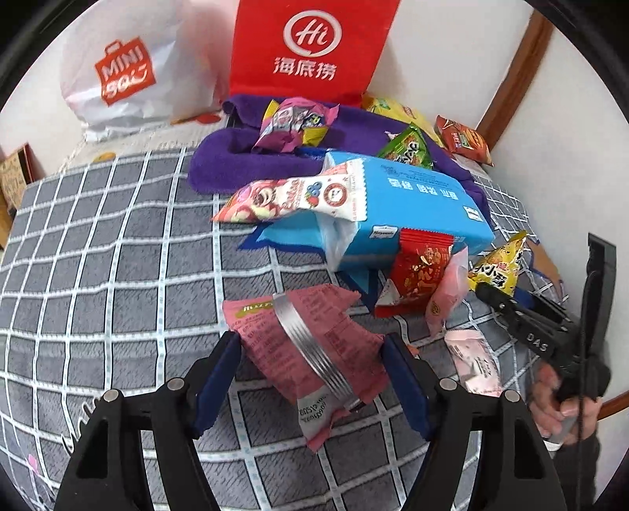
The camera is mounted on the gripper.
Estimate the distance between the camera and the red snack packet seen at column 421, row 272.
15.1 cm.
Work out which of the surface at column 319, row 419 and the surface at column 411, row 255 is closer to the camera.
The surface at column 319, row 419.
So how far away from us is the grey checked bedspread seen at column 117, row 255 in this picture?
14.5 cm.
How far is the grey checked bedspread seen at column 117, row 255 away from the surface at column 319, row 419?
18.3 cm.
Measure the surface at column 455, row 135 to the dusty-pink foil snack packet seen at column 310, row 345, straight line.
60.3 cm.
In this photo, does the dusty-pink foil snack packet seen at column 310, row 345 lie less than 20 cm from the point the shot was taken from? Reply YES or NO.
YES.
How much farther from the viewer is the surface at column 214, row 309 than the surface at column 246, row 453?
4.6 cm.
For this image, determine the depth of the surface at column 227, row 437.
10.2 cm.
